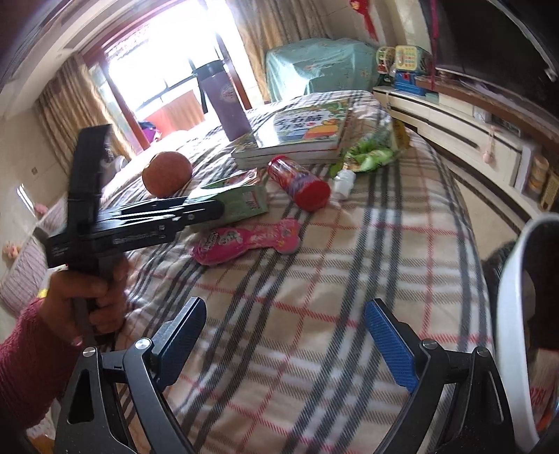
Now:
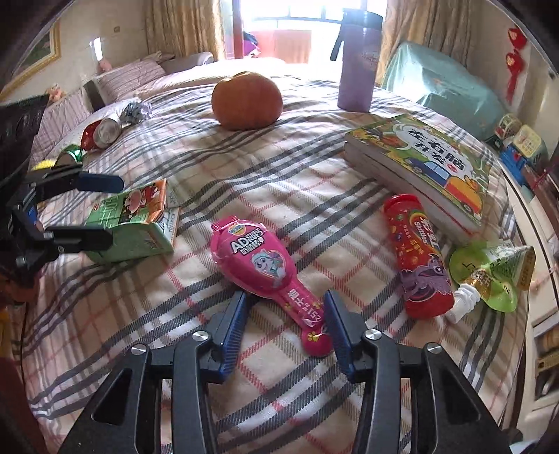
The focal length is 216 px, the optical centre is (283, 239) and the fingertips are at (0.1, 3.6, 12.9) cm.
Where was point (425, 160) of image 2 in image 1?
[287, 133]
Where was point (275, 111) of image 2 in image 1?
[188, 170]
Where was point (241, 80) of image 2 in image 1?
[156, 162]
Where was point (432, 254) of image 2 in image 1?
[297, 172]
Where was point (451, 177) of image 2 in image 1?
[309, 129]
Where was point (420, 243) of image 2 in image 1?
[287, 172]
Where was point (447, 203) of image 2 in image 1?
[307, 145]
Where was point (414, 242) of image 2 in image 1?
[284, 174]
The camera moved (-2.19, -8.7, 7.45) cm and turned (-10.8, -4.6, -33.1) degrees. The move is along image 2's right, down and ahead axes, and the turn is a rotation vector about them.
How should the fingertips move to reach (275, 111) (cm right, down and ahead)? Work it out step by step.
In image 1: (188, 170)
Lens distortion: too large to triangulate
Depth by eye ≈ 23.4 cm
Right of the camera ≈ -1.0 cm
Down from the camera ≈ -16.0 cm
From the fingertips = (right, down, depth) − fingertips = (-1.0, -16.0, 23.4) − (0.1, 3.6, 12.9) = (-1.1, -19.6, 10.5) cm
If I closed now, would that point be between the fingertips? no
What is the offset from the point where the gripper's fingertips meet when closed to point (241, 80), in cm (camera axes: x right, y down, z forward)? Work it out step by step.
In image 1: (156, 162)
Lens distortion: too large to triangulate
Depth by eye ≈ 20.5 cm
Right of the camera ≈ -5.2 cm
Down from the camera ≈ -19.3 cm
From the fingertips = (right, down, depth) − fingertips = (-5.2, -19.3, 20.5) − (0.1, 3.6, 12.9) = (-5.3, -22.9, 7.6) cm
If I closed now, would that point be between the fingertips? no
